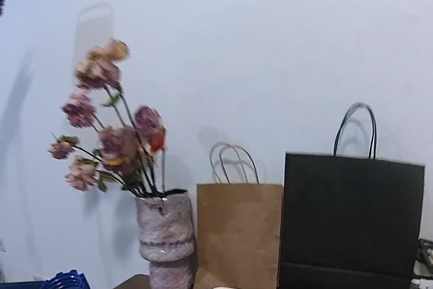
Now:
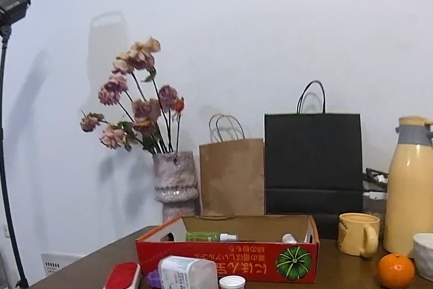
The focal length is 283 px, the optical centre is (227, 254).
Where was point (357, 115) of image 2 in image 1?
[421, 167]
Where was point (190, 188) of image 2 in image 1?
[182, 243]
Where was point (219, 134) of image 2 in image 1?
[223, 169]
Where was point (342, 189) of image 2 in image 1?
[384, 273]
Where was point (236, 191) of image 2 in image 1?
[241, 255]
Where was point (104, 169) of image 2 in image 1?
[89, 198]
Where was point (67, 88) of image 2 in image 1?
[51, 96]
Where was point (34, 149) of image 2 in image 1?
[21, 163]
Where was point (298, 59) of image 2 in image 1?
[337, 69]
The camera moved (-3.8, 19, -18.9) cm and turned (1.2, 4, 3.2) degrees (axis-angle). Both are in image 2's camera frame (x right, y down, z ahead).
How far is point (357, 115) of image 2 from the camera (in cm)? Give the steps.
In image 1: (421, 167)
Lens distortion: too large to triangulate
Estimated depth ≈ 58.3 cm
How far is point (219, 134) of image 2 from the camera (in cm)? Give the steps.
In image 1: (223, 169)
Lens distortion: too large to triangulate
Estimated depth ≈ 81.9 cm
